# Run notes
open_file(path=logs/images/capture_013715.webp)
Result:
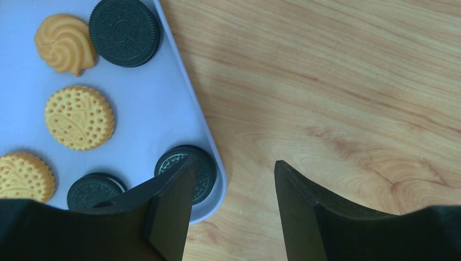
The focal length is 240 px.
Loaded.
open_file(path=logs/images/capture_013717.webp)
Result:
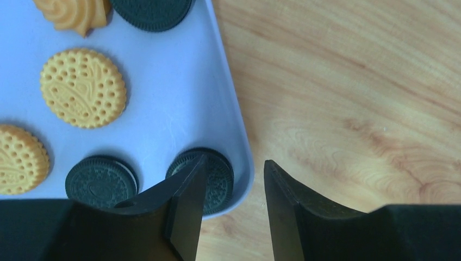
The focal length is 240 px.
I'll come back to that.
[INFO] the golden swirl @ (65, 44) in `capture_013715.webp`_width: 0.038 m.
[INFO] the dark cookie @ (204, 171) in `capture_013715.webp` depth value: 0.177 m.
